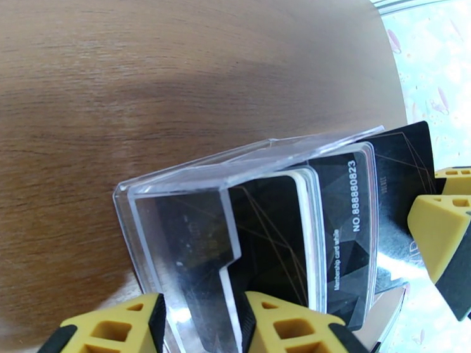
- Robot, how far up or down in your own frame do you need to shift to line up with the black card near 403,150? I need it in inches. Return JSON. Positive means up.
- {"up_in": 1.9}
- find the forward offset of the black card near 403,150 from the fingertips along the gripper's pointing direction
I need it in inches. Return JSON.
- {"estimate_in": 1.1}
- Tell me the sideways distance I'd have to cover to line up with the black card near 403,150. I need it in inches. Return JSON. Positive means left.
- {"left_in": -3.4}
